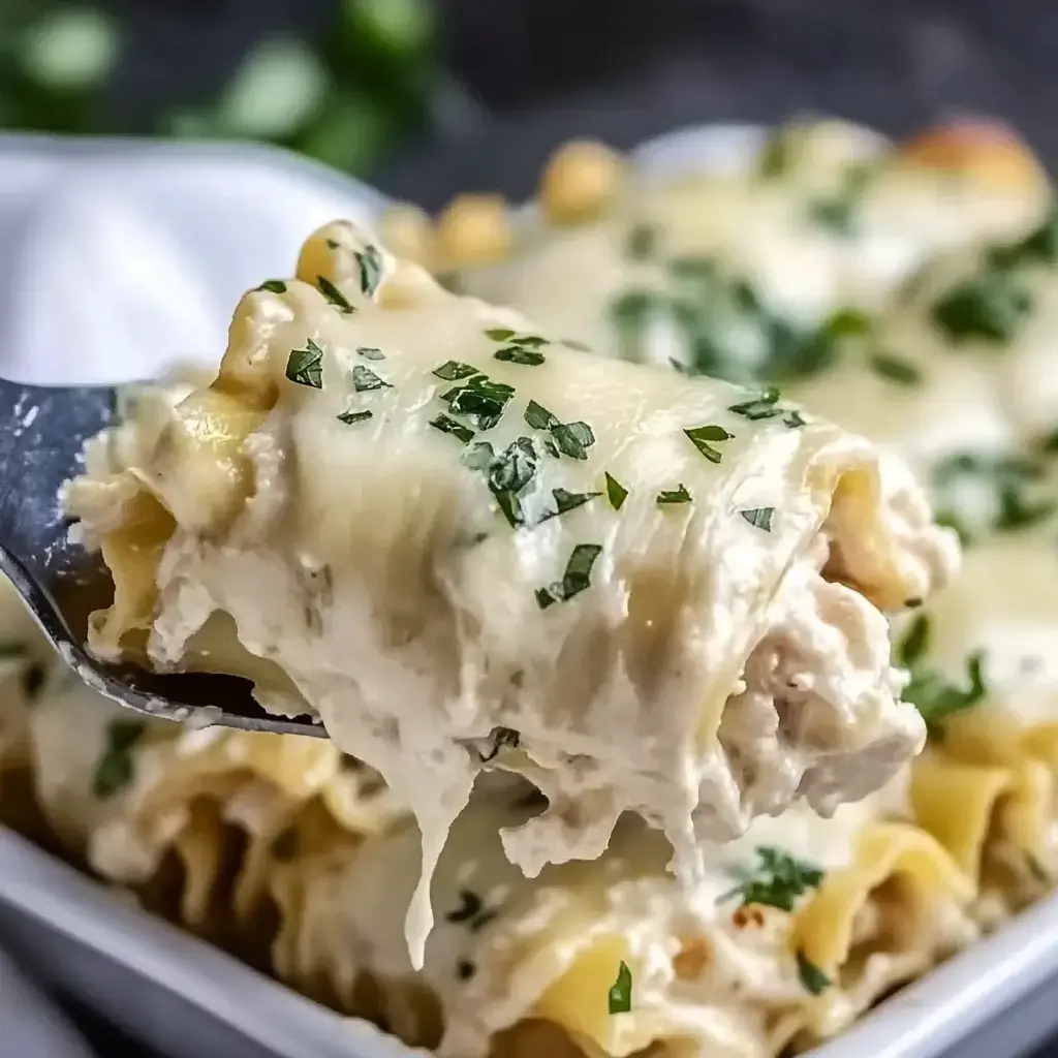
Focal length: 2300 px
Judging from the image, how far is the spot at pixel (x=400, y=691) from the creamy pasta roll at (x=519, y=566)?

The distance from the spot at pixel (x=400, y=691) to the creamy pasta roll at (x=519, y=566) is 20 millimeters.

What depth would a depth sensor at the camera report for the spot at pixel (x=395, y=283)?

Relative to the camera, the spot at pixel (x=395, y=283) sits at a depth of 281 millimeters.

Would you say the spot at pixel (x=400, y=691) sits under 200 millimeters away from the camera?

No

